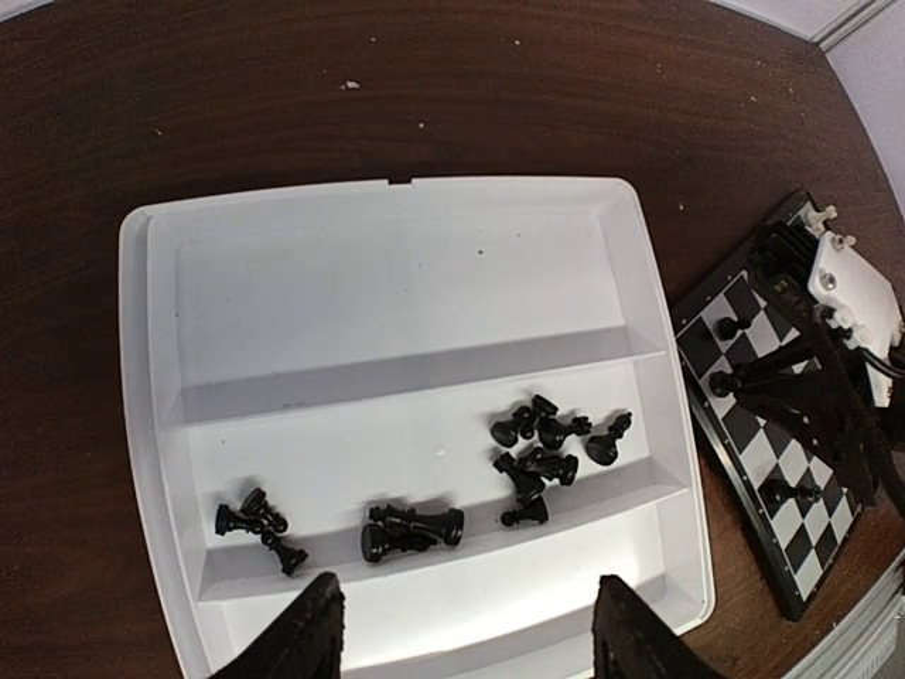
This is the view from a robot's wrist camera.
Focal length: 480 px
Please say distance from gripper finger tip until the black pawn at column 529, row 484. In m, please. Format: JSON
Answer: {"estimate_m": 0.152}
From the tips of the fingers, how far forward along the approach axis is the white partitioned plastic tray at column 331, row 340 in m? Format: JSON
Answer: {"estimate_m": 0.157}
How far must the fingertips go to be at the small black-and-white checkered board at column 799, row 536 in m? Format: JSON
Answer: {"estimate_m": 0.339}
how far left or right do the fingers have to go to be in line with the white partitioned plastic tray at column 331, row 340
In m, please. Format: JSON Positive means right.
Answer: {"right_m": -0.071}
